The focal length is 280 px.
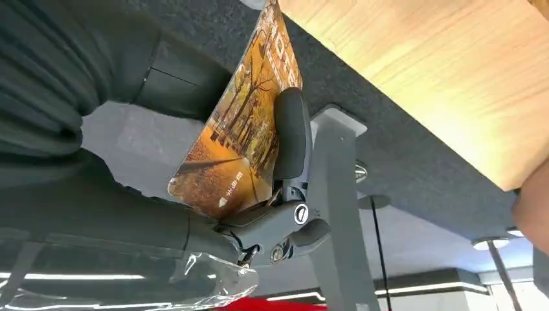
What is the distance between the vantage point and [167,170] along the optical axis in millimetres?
1910

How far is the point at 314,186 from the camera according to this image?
51.93 inches

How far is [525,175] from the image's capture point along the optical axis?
0.40m

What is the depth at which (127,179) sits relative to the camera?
6.626ft
